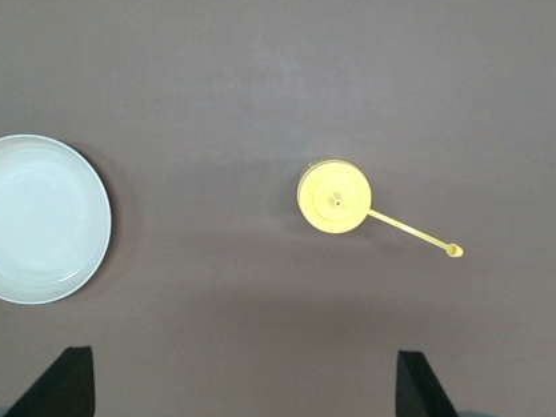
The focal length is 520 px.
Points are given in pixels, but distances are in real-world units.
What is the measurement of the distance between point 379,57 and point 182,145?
251 millimetres

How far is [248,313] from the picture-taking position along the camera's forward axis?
623mm

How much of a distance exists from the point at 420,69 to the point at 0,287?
21.86 inches

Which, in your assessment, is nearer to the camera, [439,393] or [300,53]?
[439,393]

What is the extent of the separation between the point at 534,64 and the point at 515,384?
0.375 m

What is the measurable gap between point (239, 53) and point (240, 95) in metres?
0.048

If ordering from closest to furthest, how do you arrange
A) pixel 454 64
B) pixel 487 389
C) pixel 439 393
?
1. pixel 439 393
2. pixel 454 64
3. pixel 487 389

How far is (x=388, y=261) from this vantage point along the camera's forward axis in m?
0.608

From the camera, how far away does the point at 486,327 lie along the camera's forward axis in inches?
24.05

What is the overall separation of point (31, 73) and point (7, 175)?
4.89 inches

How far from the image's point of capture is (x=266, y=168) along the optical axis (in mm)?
604

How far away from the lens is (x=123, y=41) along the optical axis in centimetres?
59.7

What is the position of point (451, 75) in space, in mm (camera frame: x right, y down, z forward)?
(200, -154, 582)

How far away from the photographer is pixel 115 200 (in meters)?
0.616

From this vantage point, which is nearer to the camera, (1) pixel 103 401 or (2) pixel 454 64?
(2) pixel 454 64

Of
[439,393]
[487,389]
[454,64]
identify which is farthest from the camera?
[487,389]

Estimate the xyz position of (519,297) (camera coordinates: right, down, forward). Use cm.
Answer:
(28.2, 10.4, 60.5)

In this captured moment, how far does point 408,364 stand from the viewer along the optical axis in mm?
142

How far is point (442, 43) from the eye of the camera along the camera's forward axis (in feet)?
1.898

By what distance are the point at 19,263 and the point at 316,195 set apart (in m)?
0.399

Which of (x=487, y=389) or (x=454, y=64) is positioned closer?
(x=454, y=64)

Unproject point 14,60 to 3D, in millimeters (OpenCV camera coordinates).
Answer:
(-315, -177, 606)

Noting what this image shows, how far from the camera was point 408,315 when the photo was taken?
614mm
